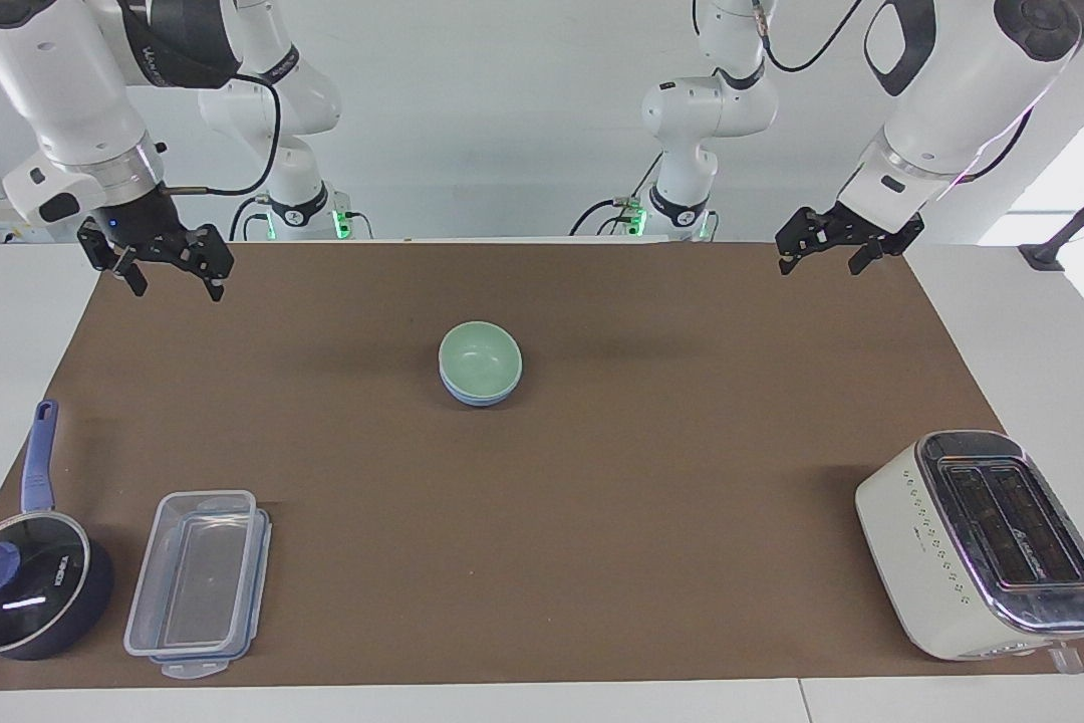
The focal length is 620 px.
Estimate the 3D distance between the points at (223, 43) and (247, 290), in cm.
66.7
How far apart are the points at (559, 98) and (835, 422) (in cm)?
111.6
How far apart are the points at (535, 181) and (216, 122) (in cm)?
102.9
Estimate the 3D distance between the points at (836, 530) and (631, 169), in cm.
127.9
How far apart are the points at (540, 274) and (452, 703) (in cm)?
75.3
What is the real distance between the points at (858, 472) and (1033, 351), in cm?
48.4
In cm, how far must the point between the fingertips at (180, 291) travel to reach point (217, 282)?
6.5
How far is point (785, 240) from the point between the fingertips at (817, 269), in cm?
8.6
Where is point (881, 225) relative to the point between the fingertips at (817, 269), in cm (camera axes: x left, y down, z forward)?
3.9, -1.4, -19.0
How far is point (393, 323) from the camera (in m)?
1.124
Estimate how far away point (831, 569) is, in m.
0.878
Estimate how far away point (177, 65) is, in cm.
54.9
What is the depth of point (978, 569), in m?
0.710
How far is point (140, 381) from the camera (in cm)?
104.2
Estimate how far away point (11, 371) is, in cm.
104.9
